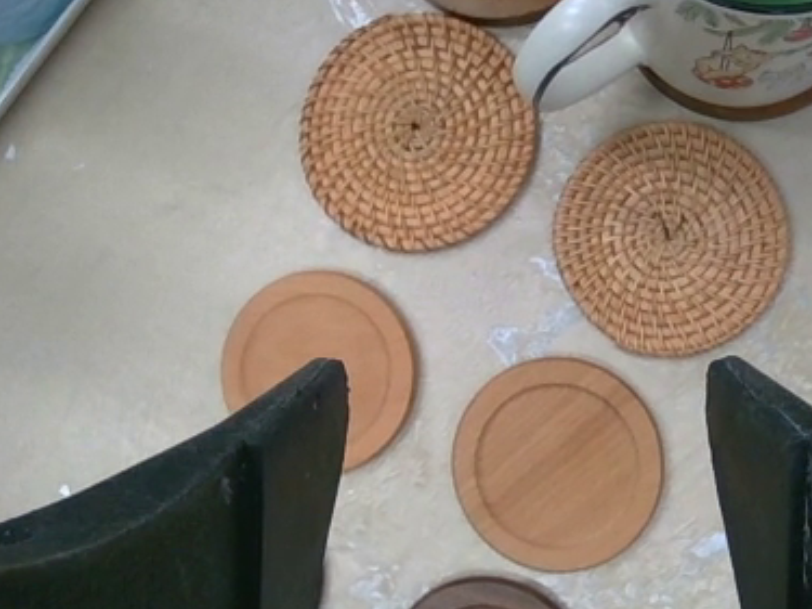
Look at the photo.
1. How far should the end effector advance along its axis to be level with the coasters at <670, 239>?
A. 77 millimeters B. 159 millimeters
B.
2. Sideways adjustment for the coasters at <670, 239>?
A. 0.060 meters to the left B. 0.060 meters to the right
B.
